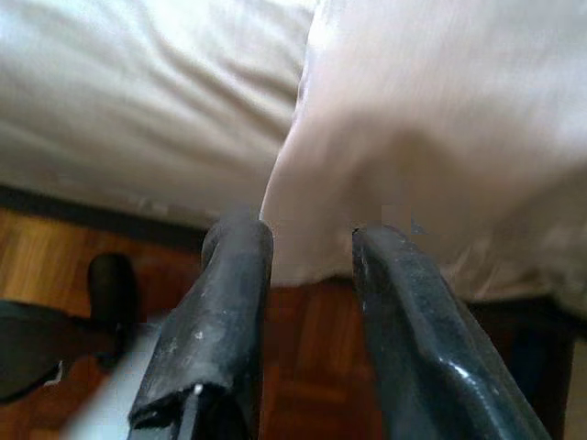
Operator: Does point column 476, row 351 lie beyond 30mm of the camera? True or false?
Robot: true
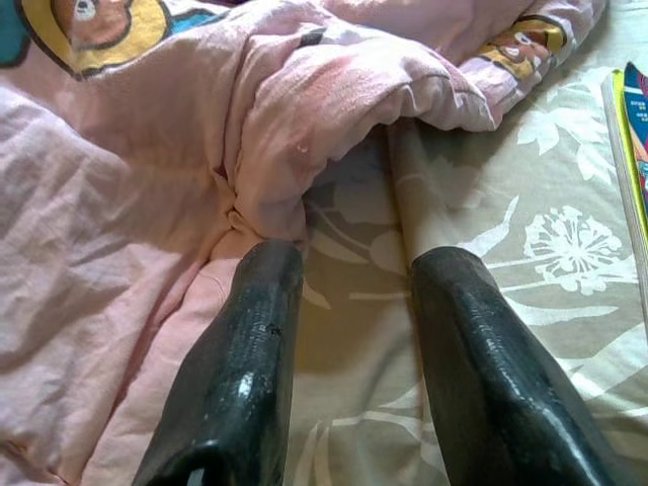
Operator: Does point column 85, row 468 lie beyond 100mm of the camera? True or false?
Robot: true
